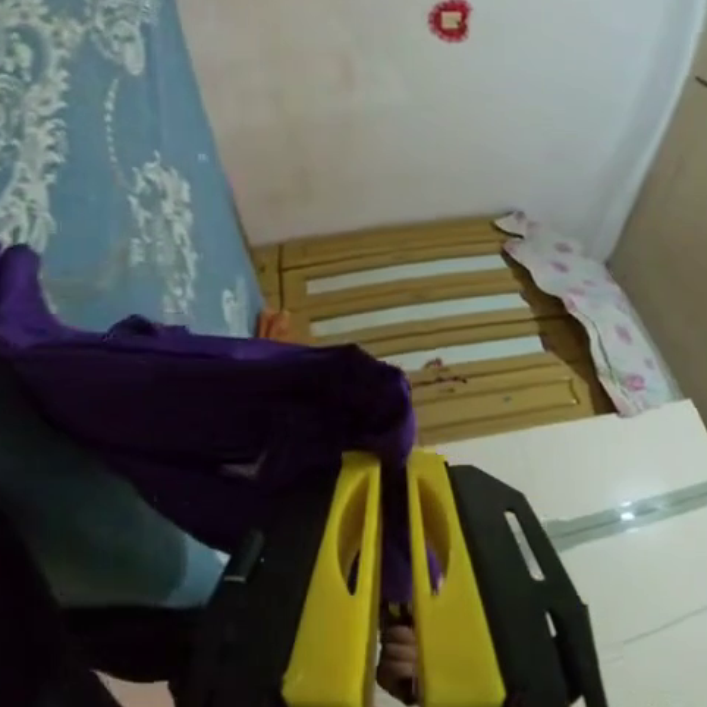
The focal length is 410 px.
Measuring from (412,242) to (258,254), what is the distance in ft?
4.599

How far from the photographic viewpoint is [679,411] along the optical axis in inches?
93.64

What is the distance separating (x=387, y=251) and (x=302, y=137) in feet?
4.033

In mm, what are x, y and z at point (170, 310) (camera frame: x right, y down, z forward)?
(-390, -107, 863)

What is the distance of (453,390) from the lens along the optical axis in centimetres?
277.7

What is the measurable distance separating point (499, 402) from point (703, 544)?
1.687 m

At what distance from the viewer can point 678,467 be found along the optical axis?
2.132m

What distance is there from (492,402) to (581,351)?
91.5 cm

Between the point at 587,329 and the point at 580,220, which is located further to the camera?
the point at 580,220

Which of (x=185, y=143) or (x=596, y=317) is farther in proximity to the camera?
(x=596, y=317)

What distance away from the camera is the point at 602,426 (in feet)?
7.834

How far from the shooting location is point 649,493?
81.28 inches

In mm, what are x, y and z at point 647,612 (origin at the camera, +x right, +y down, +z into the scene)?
(1703, 1380, 1642)

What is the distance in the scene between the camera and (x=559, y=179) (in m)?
3.603

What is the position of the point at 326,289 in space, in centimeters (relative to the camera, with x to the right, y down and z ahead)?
(-23.0, -54.3, 354.4)

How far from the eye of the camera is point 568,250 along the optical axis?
362.6cm

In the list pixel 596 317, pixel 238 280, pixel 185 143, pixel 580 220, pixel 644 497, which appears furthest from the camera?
pixel 580 220

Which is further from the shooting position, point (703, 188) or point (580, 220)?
point (580, 220)

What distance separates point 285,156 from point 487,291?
1.996 m

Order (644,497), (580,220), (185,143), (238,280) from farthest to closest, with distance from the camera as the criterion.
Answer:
(580,220) > (644,497) > (238,280) > (185,143)

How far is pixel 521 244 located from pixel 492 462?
2.309 meters

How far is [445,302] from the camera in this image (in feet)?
10.883

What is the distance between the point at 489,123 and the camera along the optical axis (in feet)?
10.481
